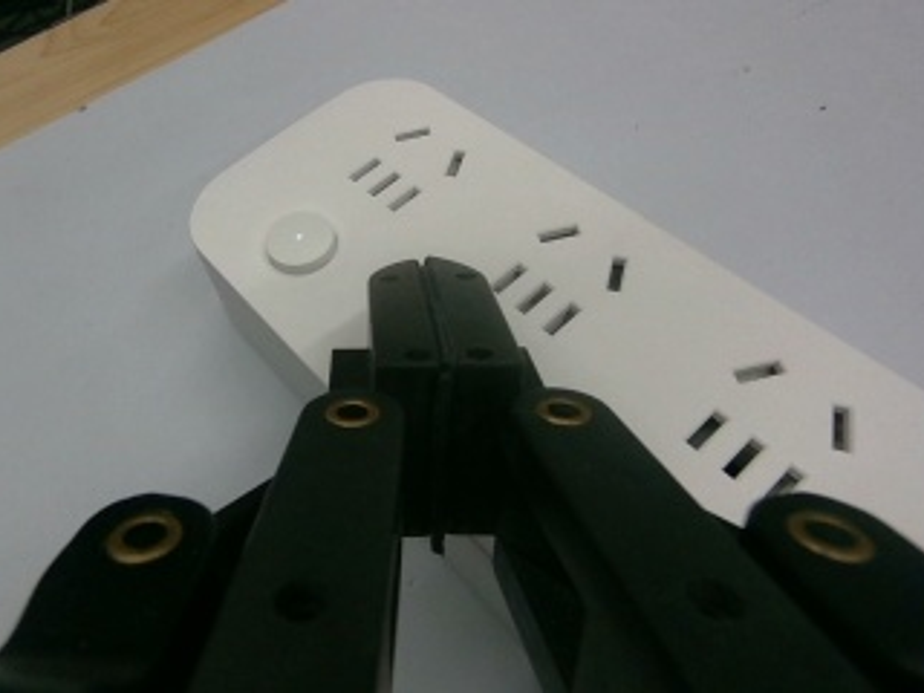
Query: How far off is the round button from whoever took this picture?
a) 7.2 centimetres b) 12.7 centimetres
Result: b
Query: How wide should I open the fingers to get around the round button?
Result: 1.4 centimetres.
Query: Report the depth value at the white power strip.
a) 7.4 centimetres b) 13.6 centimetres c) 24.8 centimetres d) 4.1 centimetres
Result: b
